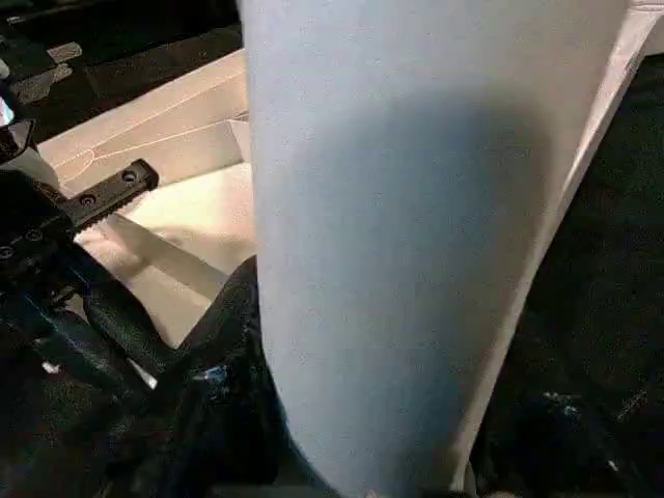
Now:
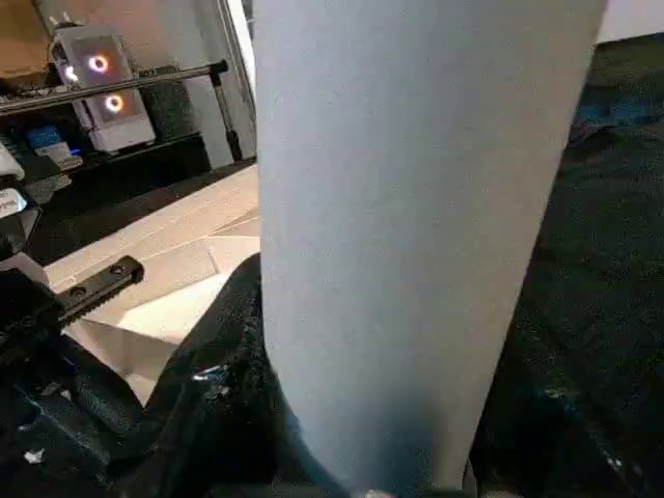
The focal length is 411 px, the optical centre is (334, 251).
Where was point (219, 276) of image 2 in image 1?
[241, 166]
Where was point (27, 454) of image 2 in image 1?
[45, 365]
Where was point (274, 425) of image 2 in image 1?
on the gripper
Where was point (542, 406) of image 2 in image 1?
on the gripper
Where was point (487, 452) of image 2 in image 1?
on the gripper
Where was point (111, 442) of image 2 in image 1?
[124, 364]
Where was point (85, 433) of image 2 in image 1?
[99, 354]
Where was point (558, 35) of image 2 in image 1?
out of view
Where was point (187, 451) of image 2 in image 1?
on the gripper
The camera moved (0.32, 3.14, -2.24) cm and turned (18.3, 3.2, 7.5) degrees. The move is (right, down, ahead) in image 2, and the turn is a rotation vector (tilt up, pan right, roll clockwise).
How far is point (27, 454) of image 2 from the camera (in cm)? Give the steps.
In image 1: (45, 365)
Lens distortion: small
Corrected for the turn = (45, 365) rotated by (-18.3, -3.2, -7.5) degrees = (-18, 587)
Shift in y = 587 − 454 = 133 px
Pixels from centre = 587 − 251 = 336 px
Depth = (focal length × move down − pixels from centre × move ahead) ÷ shift = (411 × 3.14 − 336 × (-2.24)) ÷ 133 = (1290.54 − (-752.64)) ÷ 133 = 2043.18 ÷ 133 = 15.4 cm
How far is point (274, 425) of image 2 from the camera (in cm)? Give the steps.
In image 1: it moves with the camera, so can't triangulate
Depth ≈ 7.3 cm
